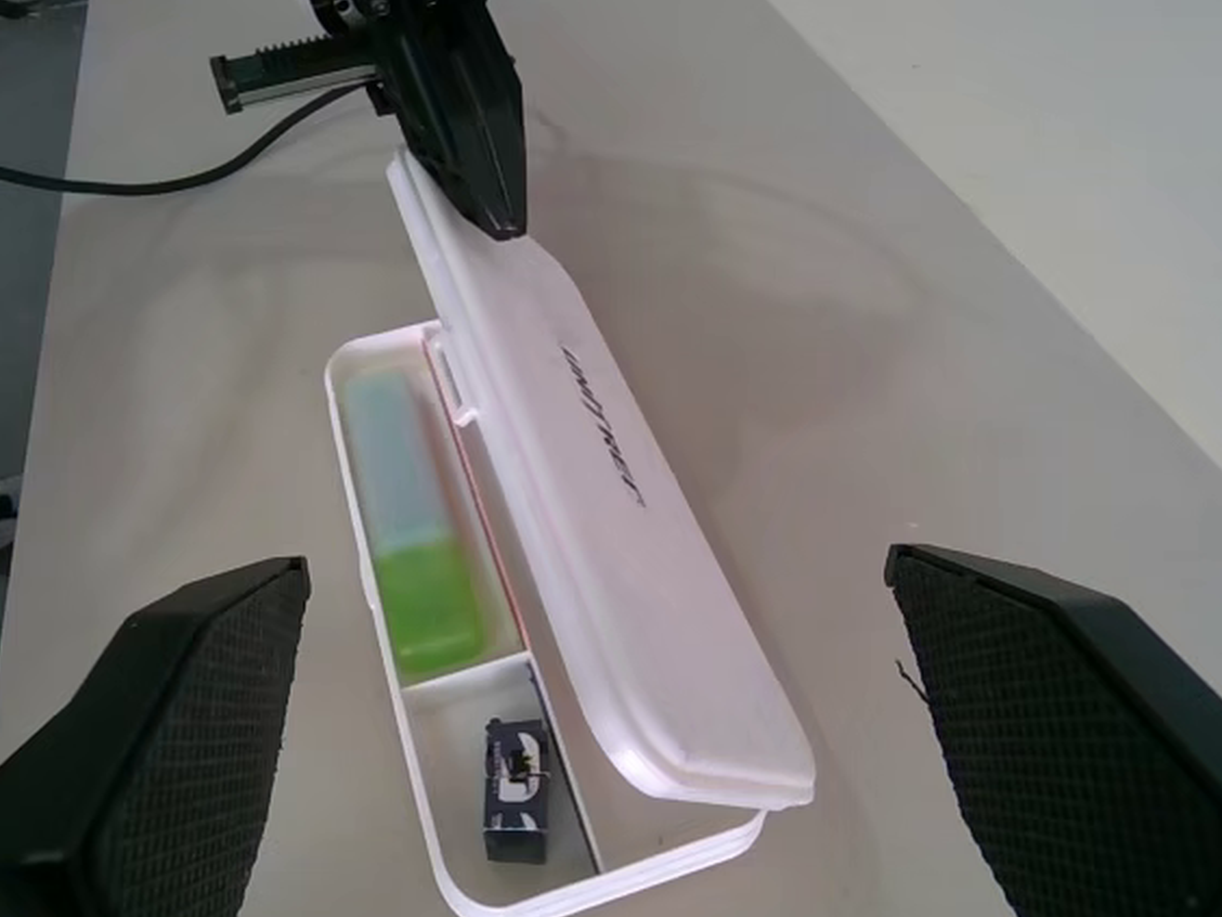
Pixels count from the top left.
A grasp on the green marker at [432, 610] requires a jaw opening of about 2.5 cm.
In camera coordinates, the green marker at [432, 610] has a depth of 23.6 cm.
